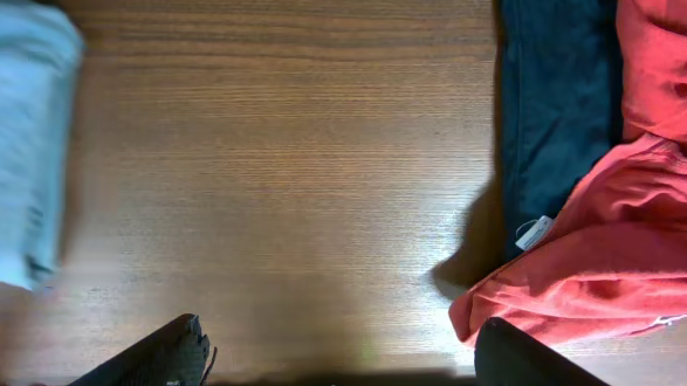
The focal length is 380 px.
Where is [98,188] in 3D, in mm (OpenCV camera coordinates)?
(-203, -3, 310)

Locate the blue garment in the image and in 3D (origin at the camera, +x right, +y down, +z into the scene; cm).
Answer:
[16,139], at (-23.8, -3.9, 27.2)

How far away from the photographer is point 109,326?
36.2cm

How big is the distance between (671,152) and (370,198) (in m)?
0.210

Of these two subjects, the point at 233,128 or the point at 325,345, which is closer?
the point at 233,128

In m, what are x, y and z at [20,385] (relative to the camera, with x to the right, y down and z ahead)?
(-0.338, 0.201, 0.388)

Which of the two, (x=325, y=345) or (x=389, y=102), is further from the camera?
(x=325, y=345)

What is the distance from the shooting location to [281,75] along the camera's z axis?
0.280 metres

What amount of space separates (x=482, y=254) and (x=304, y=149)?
0.183m

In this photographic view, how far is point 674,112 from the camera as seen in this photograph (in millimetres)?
245

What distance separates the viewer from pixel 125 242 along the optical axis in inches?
12.95

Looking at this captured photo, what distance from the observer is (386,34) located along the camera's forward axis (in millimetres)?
272

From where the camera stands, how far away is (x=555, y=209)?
0.289m

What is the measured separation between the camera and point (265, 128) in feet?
0.966

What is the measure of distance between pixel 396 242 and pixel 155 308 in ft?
0.770

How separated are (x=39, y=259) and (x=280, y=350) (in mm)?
227

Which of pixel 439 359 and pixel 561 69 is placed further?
pixel 439 359

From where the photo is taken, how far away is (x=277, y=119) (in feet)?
0.959
